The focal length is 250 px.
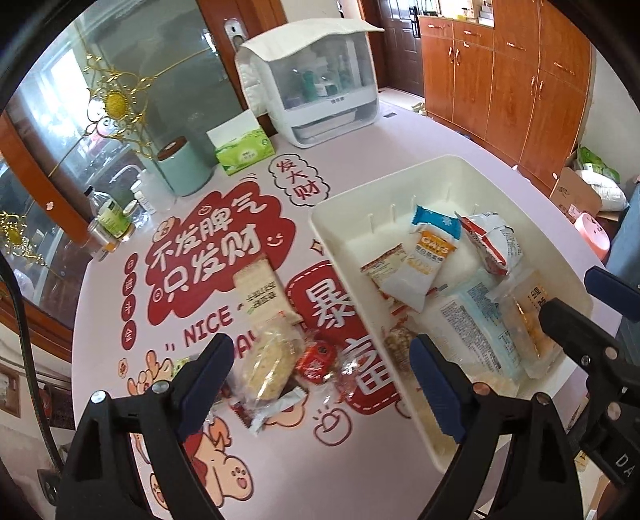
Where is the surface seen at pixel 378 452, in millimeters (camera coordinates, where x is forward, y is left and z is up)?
(205, -64, -193)

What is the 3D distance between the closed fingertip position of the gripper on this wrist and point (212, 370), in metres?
0.06

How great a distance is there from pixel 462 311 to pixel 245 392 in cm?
25.6

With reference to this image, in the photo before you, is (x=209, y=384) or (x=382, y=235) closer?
(x=209, y=384)

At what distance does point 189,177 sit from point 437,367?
0.62 metres

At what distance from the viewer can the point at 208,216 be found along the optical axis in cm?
47.5

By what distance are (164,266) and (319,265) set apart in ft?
1.07

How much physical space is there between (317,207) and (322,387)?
8.21 inches

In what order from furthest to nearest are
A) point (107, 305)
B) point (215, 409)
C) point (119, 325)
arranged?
point (107, 305) > point (119, 325) > point (215, 409)

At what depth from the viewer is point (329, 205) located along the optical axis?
29.0 cm

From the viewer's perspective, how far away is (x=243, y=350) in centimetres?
30.2

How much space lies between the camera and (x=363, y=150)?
1.567ft

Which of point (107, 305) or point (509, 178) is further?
point (107, 305)

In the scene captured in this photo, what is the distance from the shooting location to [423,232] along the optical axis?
312mm

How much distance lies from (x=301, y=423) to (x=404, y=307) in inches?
6.99

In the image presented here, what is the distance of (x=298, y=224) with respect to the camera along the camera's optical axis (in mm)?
399

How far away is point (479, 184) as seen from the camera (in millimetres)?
274

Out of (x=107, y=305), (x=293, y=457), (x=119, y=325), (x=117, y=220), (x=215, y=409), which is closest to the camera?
(x=293, y=457)

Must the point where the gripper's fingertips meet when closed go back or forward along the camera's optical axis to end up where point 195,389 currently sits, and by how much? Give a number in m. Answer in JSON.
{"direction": "back", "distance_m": 0.059}

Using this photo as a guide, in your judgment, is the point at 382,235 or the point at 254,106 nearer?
the point at 382,235

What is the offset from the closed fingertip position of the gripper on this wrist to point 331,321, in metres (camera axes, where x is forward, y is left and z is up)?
(0.168, -0.017, -0.027)

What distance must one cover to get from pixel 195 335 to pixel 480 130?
6.961 feet

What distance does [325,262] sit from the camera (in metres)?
0.35

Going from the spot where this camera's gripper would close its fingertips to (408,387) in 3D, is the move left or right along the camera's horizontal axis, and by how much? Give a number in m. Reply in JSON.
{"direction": "right", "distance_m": 0.090}

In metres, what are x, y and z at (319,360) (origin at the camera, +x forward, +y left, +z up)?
(0.246, -0.001, -0.093)

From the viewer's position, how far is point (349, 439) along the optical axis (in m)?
0.22

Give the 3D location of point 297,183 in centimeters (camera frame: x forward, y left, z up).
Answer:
(46.1, 4.2, 17.3)
